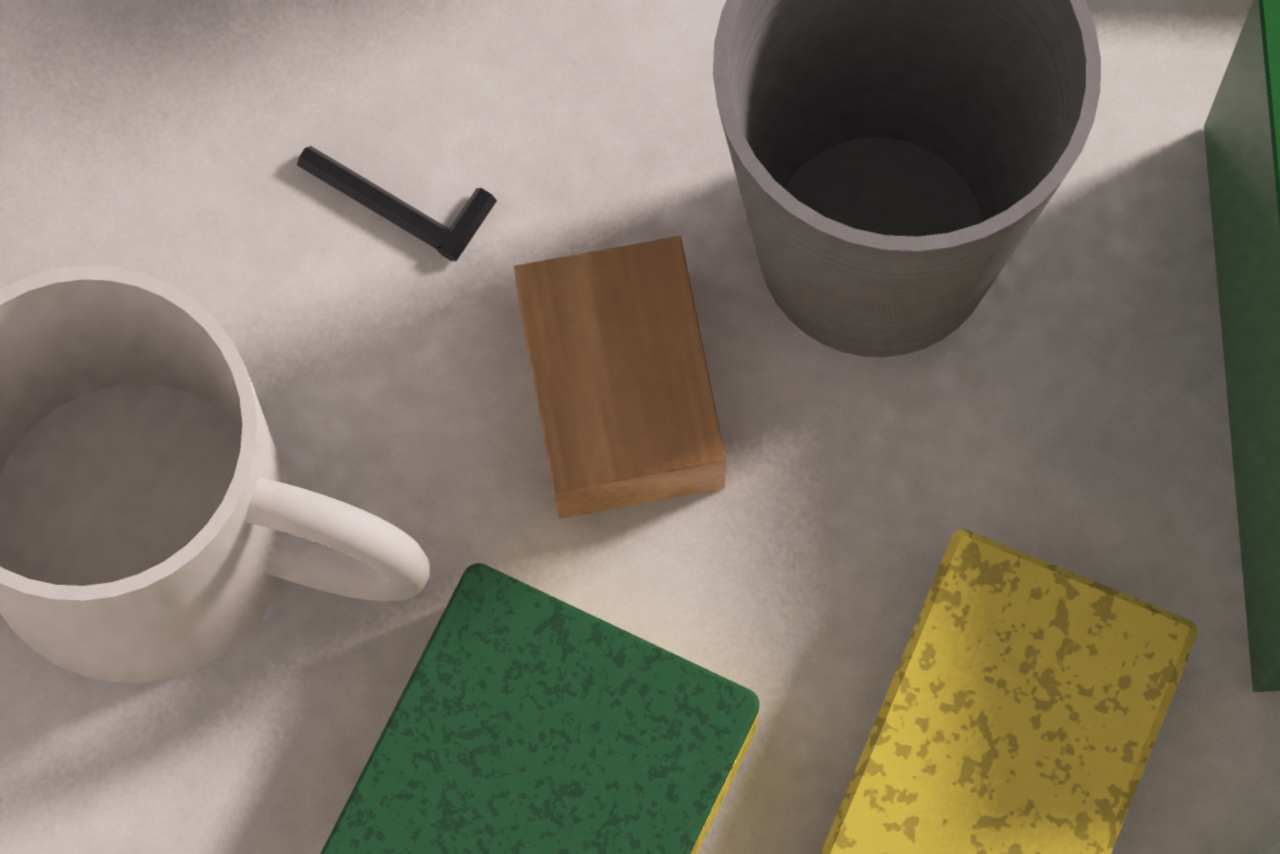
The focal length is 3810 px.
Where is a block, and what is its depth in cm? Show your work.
Position in the image: (620, 377)
Opposite edges: (597, 250), (644, 502)
Size in pixels = sqrt((644 - 597)^2 + (502 - 250)^2) = 256 px
Physical size ≈ 5.7 cm
Distance from the camera = focal length * physical size / size in pixels = 3810 * 5.7 / 256 = 84.8 cm
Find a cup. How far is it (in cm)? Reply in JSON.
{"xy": [898, 151], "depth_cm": 87.9}
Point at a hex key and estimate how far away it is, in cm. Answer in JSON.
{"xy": [400, 209], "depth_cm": 87.4}
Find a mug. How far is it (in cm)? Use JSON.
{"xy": [148, 480], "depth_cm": 85.8}
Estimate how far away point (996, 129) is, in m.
0.843
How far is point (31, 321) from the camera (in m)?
0.806
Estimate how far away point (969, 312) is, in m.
0.858
